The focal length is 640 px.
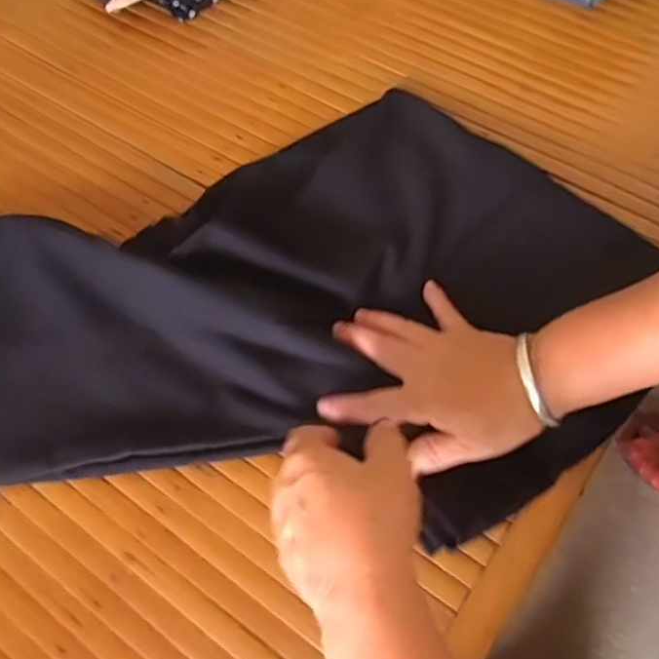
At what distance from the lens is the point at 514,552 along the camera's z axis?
1.313 ft

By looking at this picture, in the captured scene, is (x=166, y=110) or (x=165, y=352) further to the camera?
(x=166, y=110)

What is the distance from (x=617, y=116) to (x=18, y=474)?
0.563 m

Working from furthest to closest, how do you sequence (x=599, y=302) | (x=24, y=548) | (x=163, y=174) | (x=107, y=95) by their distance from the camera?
(x=107, y=95)
(x=163, y=174)
(x=24, y=548)
(x=599, y=302)

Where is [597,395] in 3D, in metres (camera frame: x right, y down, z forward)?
(0.151, 0.038, 0.359)

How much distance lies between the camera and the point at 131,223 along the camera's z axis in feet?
1.778

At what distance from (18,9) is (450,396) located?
62.5 cm

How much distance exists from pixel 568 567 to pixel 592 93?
19.07 inches

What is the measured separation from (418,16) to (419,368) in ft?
1.334

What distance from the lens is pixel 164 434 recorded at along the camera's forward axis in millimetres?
440

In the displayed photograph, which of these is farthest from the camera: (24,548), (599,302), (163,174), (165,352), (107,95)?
(107,95)

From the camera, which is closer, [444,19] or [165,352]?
[165,352]

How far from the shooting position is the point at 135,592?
1.330 feet

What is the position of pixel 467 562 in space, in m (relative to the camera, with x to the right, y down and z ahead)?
(0.087, 0.148, 0.400)

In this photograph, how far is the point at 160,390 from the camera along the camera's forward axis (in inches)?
18.15

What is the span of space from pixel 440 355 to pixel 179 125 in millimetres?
340

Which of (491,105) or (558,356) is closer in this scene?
(558,356)

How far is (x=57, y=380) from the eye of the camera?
46.8cm

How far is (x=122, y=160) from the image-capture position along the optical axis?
57.7 centimetres

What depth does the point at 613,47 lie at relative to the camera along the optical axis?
616 millimetres

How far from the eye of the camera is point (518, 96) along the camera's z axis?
0.591 meters

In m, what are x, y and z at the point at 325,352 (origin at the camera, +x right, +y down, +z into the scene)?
(-0.003, 0.016, 0.439)

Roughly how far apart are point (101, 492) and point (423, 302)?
0.863 ft
